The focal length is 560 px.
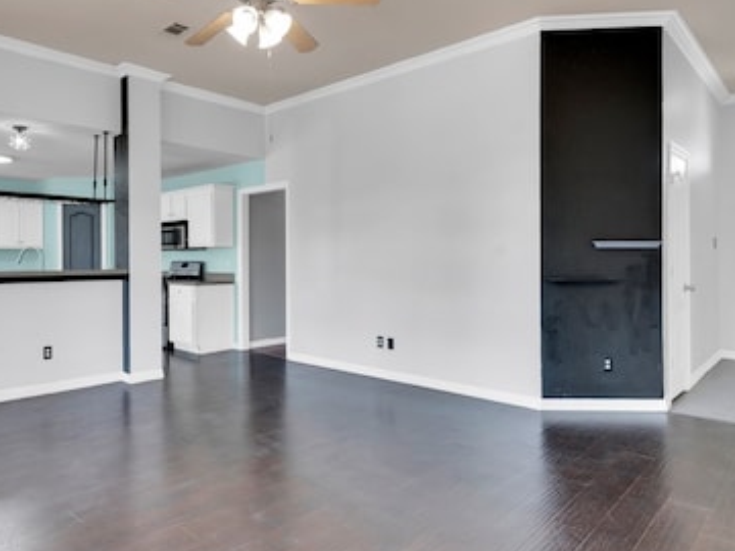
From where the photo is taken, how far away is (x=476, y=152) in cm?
473

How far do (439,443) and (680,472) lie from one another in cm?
126

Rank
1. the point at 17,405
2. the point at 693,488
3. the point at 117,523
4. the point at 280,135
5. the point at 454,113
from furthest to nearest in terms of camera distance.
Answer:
1. the point at 280,135
2. the point at 454,113
3. the point at 17,405
4. the point at 693,488
5. the point at 117,523

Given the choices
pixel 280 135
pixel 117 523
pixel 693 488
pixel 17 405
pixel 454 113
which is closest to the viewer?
pixel 117 523

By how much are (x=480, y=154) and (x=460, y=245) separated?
77 cm

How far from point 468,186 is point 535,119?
0.72 m

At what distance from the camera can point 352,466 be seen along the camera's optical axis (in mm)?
3176

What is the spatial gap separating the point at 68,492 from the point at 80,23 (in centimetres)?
321

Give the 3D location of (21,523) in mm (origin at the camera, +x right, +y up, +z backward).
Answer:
(-1530, -1094, -2281)

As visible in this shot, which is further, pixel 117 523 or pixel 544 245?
pixel 544 245

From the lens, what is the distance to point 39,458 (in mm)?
3016

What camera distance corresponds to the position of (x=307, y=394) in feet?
15.4

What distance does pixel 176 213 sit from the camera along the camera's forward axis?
7160 mm

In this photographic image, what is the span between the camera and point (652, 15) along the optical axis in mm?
4311

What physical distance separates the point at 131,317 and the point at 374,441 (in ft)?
8.56

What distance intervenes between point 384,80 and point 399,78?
159 mm

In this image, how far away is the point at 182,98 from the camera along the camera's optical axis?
5409mm

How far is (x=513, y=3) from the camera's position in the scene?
3.98 metres

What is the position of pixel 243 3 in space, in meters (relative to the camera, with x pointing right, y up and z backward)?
(-0.68, 1.49, -2.93)

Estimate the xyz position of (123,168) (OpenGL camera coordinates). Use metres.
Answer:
(-2.26, 0.99, -4.83)

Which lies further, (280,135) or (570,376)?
(280,135)

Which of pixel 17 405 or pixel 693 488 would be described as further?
pixel 17 405

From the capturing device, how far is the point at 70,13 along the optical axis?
3.59 m
